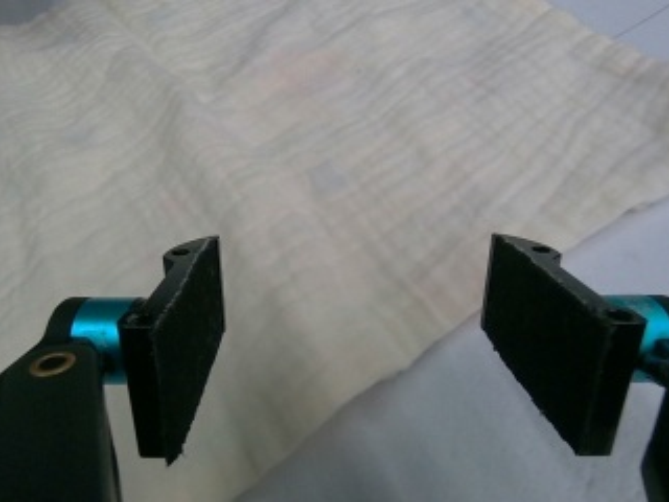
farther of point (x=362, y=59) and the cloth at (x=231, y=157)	Point (x=362, y=59).
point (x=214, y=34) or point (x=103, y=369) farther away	Point (x=214, y=34).
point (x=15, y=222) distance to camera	17.3cm.
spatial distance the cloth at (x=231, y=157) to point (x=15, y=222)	9.0cm.
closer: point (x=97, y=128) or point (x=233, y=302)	Point (x=233, y=302).
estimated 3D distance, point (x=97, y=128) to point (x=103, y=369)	17.1cm.
